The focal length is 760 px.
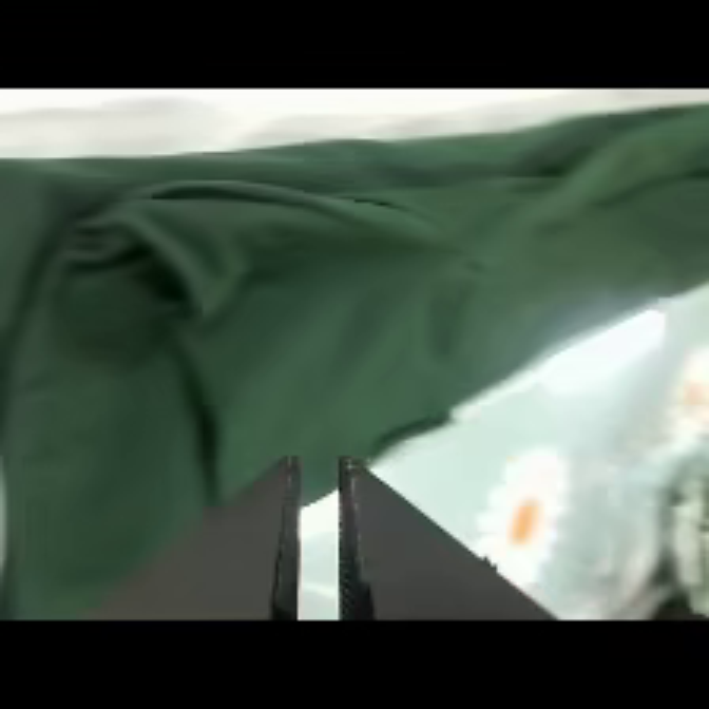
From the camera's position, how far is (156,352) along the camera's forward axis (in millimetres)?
298

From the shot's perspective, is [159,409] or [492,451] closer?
[159,409]

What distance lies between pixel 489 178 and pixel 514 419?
0.165m

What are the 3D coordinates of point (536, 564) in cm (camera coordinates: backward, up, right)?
(-58.0, -15.2, 15.7)

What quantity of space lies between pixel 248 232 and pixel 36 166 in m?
0.090

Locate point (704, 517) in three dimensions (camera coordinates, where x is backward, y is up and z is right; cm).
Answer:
(-75.8, -15.1, 37.3)

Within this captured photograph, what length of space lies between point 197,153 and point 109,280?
2.42 inches

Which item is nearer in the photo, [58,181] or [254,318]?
[58,181]

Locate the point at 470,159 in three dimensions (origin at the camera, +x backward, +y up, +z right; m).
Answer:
(-0.416, 0.113, 0.076)

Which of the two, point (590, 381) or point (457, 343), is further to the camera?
point (590, 381)

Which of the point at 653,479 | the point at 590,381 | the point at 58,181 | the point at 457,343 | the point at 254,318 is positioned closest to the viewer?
the point at 58,181

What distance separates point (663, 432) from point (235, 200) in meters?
0.549

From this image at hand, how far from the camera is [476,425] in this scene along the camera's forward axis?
18.76 inches

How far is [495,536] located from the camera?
1.719ft

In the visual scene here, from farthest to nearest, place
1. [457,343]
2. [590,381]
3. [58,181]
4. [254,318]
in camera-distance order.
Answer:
1. [590,381]
2. [457,343]
3. [254,318]
4. [58,181]

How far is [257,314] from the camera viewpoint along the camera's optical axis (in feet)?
1.077

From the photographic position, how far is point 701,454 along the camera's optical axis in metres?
0.800

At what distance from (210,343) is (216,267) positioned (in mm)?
31

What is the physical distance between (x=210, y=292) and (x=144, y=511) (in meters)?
0.092

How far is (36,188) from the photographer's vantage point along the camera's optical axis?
0.834 ft

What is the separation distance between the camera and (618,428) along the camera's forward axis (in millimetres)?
638

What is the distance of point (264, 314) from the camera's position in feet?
1.085

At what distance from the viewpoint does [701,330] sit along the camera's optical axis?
2.396 ft
